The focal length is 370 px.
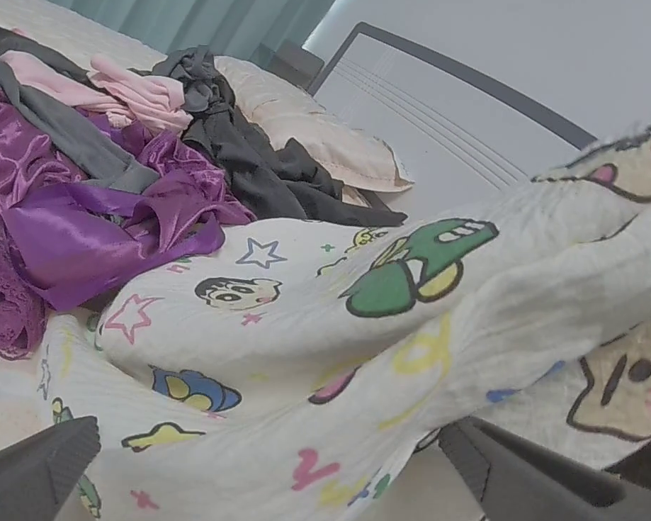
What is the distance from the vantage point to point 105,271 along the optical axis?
16.6 centimetres

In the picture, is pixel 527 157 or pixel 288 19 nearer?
pixel 527 157

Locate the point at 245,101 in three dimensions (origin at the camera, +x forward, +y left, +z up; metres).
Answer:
(0.828, 0.188, 0.388)

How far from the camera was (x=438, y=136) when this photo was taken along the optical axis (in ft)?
3.02

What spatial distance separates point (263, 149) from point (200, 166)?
0.515ft

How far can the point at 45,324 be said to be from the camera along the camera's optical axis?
16.1 cm

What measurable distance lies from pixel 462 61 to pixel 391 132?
0.947 ft

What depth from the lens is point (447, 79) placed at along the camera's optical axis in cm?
93.6

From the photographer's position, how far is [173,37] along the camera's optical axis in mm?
1222

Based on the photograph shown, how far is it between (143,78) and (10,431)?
368 mm

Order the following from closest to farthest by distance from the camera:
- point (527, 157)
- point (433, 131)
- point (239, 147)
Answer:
point (239, 147) → point (527, 157) → point (433, 131)

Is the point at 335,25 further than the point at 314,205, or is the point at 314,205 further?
the point at 335,25

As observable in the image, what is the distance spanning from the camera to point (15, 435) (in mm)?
124

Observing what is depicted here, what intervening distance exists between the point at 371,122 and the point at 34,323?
1.07 m

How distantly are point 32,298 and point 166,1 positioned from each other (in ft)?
4.76

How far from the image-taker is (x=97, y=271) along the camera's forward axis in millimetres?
164

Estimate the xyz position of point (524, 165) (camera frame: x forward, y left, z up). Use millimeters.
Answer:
(762, -447, 203)

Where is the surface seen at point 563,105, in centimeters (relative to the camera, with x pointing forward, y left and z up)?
(71.8, -54.3, 33.4)

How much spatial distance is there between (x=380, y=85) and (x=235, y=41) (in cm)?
75.8

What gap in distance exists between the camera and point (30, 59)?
25.0 cm

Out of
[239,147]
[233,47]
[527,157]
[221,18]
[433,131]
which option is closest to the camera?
[239,147]

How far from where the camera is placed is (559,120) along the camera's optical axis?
2.360ft

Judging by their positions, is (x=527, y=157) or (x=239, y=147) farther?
(x=527, y=157)
